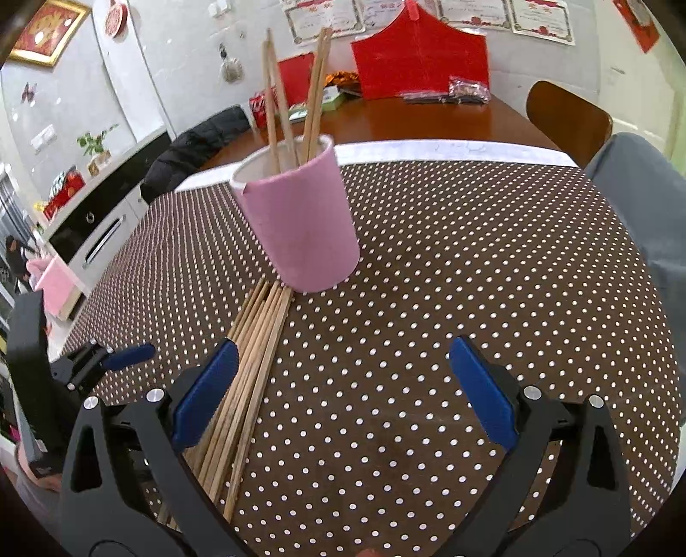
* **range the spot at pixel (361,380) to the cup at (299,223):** 115mm
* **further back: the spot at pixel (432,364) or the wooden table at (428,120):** The wooden table at (428,120)
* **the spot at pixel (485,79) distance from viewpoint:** 567mm
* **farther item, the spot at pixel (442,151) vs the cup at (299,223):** The spot at pixel (442,151)
